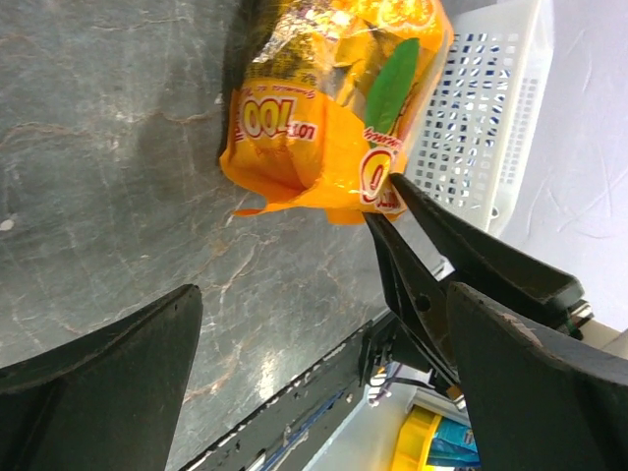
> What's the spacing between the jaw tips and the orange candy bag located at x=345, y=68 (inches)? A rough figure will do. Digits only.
4
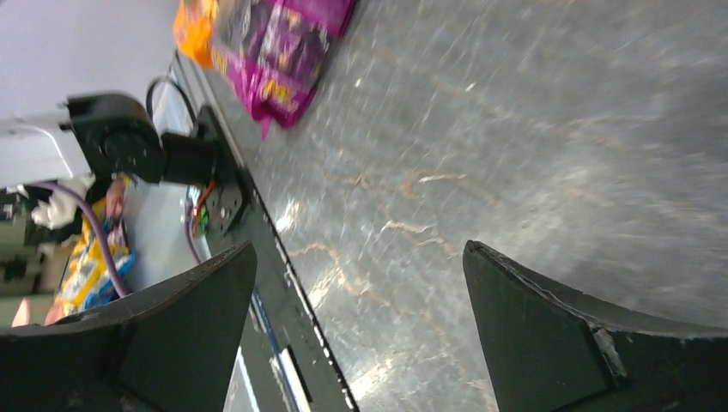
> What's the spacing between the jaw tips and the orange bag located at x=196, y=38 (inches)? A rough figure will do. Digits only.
14
